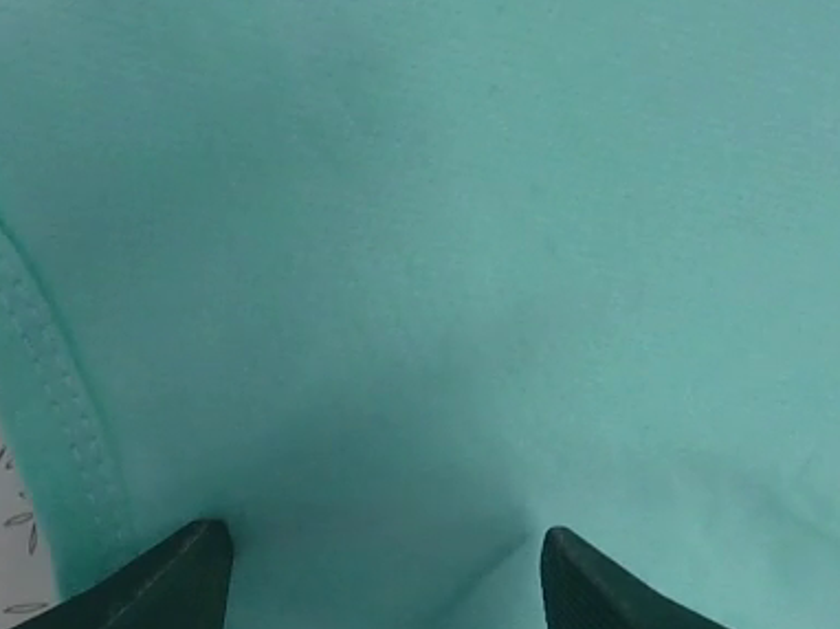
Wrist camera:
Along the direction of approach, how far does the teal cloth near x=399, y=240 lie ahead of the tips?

2.8 centimetres.

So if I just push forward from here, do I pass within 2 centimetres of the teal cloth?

No.

